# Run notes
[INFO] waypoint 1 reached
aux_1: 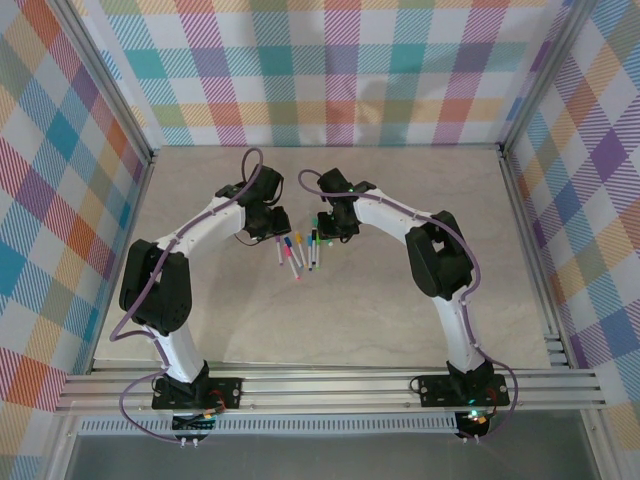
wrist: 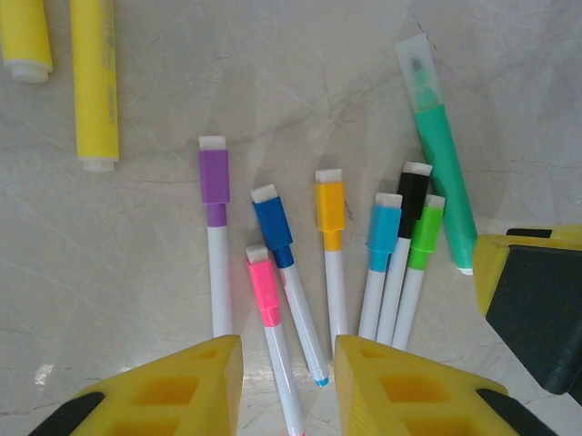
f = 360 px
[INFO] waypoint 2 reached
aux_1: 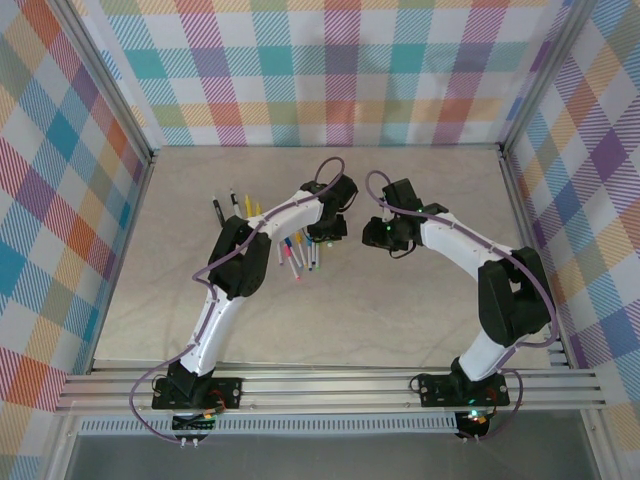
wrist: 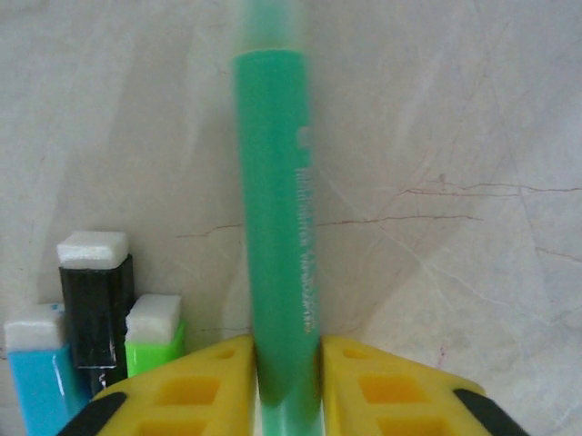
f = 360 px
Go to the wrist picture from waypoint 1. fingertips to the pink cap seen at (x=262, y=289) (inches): 3.1
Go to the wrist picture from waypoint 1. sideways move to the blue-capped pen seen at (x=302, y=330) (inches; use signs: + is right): +0.3
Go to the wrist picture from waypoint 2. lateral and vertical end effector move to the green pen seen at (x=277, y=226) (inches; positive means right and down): -0.1, -1.6
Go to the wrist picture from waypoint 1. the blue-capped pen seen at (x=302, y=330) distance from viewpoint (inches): 7.3
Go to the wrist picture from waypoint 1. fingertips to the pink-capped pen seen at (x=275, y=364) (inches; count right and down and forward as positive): -0.2, +3.0, +2.6
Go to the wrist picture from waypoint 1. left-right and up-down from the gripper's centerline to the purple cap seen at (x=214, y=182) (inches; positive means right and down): -1.3, -0.7
